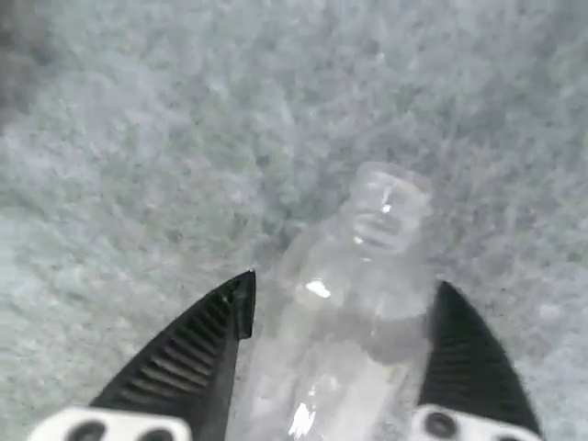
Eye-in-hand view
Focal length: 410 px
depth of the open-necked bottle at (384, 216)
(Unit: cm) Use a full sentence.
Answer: The distance between the lens and the open-necked bottle at (384, 216) is 11.6 centimetres.
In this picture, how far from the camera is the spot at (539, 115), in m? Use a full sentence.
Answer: In this image, the depth of the spot at (539, 115) is roughly 0.108 metres.
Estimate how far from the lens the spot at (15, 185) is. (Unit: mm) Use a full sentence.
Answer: The distance between the lens and the spot at (15, 185) is 126 millimetres.
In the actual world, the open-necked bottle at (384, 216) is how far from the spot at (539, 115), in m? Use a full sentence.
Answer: Going straight from the open-necked bottle at (384, 216) to the spot at (539, 115) covers 0.047 metres.
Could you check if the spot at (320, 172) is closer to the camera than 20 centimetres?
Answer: Yep
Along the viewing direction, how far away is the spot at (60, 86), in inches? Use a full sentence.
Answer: Along the camera's viewing axis, the spot at (60, 86) is 4.5 inches out.
